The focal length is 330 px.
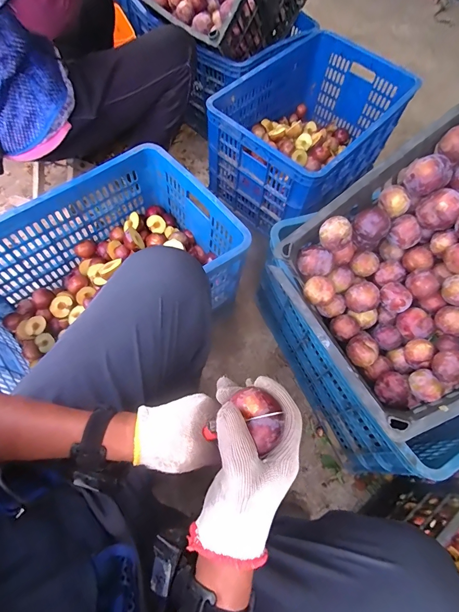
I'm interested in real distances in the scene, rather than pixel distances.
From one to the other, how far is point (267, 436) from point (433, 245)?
46.3cm

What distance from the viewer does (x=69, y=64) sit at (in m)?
0.717

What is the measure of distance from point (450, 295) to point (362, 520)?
0.358 metres

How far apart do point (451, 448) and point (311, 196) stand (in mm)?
608

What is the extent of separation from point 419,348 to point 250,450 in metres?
0.381

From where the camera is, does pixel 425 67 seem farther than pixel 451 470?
Yes

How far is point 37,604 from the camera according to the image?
24.9 centimetres

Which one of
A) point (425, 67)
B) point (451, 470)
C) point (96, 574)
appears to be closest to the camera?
point (96, 574)

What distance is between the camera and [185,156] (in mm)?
1173

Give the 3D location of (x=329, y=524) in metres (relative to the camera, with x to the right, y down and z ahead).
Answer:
(0.122, 0.268, 0.405)

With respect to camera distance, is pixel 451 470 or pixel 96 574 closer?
pixel 96 574

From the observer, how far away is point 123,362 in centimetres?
41.1

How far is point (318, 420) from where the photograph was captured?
2.690 ft

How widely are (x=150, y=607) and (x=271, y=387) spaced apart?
0.774 feet

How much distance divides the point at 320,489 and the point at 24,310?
2.709 ft

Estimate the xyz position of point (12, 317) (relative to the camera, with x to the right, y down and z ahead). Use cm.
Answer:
(-53.4, 2.8, 81.3)

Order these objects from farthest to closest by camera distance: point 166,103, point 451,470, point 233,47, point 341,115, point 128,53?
point 341,115 → point 233,47 → point 166,103 → point 128,53 → point 451,470

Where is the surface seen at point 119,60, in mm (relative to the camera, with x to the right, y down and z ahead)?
(-241, -542, 727)

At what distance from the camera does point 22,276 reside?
2.529 ft

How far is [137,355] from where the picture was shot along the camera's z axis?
41.6 cm

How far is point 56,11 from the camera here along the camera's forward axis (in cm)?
55.3

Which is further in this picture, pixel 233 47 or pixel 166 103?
pixel 233 47

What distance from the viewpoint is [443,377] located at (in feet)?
1.617
